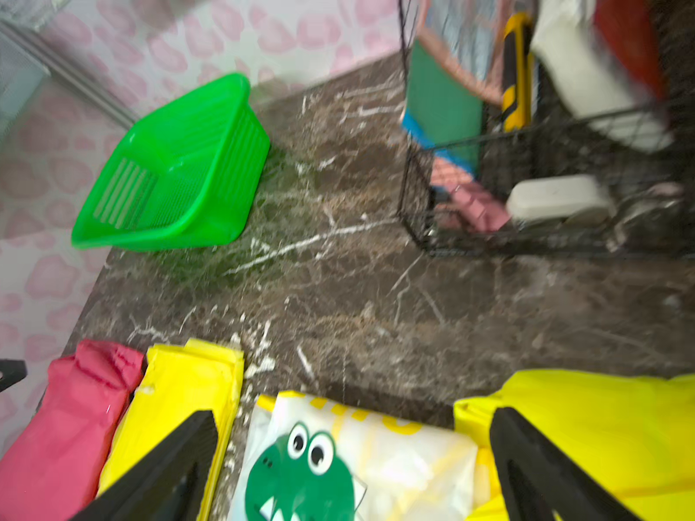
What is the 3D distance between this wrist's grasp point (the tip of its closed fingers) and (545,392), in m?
0.167

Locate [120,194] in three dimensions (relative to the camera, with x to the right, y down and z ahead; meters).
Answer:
(-0.445, -0.121, 0.574)

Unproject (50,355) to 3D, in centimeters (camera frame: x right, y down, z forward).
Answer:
(-61.3, 18.3, 60.0)

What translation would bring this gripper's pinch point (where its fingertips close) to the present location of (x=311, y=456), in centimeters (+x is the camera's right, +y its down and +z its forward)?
(-2.9, 9.2, 13.2)

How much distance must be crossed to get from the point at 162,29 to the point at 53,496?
2.223 feet

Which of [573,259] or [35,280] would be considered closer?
[573,259]

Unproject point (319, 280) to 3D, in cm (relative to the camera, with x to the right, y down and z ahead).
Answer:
(-3.3, 2.2, 34.4)

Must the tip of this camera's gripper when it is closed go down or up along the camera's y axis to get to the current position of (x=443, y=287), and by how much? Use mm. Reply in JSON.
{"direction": "up", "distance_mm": 28}

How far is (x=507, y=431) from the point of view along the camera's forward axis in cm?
8.4

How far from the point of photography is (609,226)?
0.218 meters

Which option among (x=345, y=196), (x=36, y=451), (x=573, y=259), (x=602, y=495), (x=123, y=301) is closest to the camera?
(x=602, y=495)

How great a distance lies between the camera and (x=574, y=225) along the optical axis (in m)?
0.229

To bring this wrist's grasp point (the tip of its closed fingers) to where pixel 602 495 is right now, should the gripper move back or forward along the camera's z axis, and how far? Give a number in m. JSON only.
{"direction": "back", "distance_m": 0.033}

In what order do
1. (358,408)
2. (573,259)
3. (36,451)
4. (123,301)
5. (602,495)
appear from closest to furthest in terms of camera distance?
(602,495) → (573,259) → (358,408) → (36,451) → (123,301)

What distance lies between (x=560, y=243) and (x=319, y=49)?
46.7 centimetres

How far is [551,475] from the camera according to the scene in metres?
0.067

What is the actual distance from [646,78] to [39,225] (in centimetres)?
92.9

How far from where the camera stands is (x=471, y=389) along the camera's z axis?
0.232 metres

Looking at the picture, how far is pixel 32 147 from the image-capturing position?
1.927 ft

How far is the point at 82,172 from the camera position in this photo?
2.151ft

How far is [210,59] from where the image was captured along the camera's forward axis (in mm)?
553

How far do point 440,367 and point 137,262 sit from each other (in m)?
0.593

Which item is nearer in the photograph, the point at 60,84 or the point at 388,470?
the point at 388,470

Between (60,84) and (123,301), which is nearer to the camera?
(123,301)

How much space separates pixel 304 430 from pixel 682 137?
36.9 cm

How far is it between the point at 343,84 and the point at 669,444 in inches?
20.25

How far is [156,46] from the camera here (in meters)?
0.550
